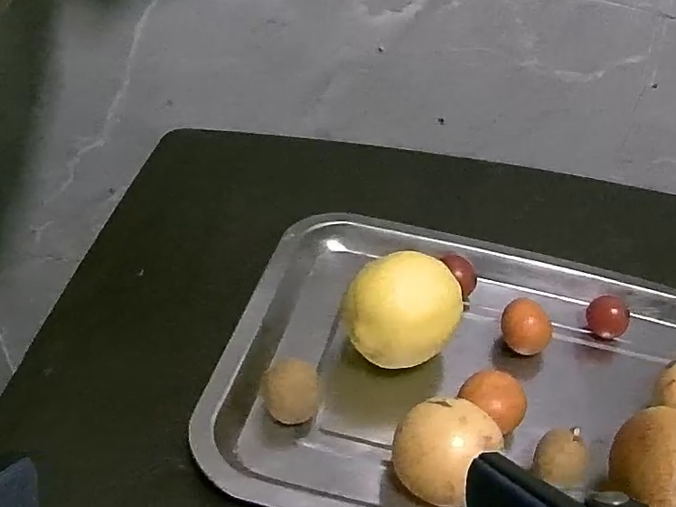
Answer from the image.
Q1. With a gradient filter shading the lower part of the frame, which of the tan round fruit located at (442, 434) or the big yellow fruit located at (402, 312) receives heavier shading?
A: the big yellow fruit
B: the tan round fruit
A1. B

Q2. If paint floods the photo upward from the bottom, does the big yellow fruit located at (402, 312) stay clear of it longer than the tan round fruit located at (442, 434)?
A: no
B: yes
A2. B

